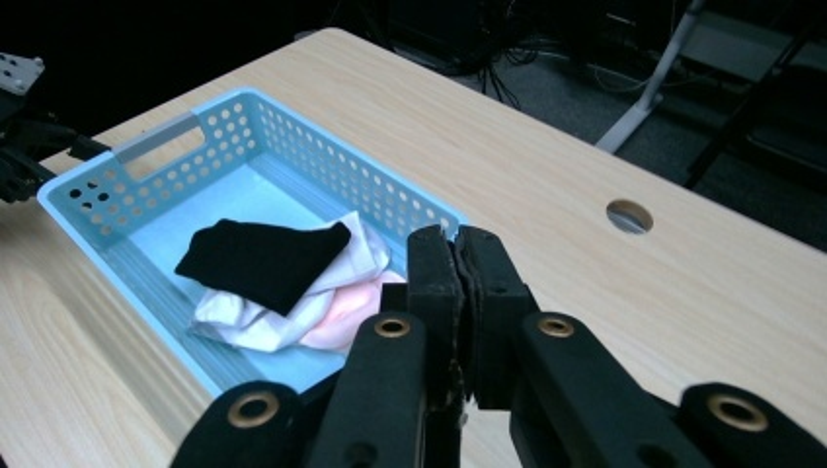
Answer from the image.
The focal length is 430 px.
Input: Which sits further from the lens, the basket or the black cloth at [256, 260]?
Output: basket
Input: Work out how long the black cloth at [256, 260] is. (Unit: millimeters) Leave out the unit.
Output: 127
